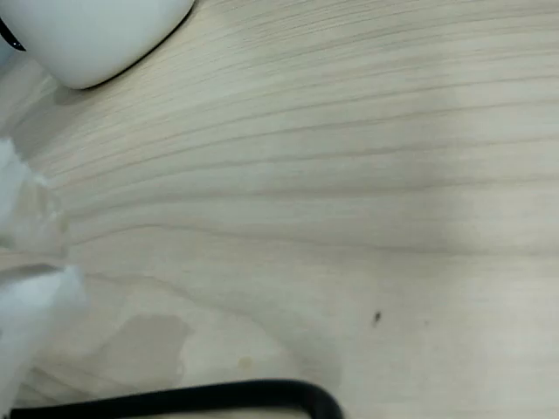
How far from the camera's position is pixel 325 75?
119 mm

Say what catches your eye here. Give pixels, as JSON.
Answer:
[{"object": "cable", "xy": [217, 397]}]

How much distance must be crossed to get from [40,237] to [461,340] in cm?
12.3

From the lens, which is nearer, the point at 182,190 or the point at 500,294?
the point at 500,294

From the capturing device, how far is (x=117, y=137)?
15.1 cm

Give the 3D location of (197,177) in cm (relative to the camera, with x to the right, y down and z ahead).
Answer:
(-2.4, -1.0, 11.6)

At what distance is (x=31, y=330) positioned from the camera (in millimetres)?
108

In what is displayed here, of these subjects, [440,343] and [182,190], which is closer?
[440,343]

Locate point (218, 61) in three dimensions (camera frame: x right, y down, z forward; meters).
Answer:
(-0.026, -0.049, 0.151)

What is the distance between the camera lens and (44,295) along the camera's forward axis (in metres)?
0.11

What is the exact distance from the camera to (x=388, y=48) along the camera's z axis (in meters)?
0.12

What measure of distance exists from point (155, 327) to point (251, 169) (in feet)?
0.13

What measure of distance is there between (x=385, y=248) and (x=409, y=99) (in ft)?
0.12

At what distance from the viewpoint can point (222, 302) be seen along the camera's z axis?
89 millimetres

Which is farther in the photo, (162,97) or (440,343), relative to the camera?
(162,97)

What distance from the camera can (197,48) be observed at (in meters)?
0.17

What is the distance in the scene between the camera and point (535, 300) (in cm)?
6.4

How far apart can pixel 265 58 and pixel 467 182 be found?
78 millimetres
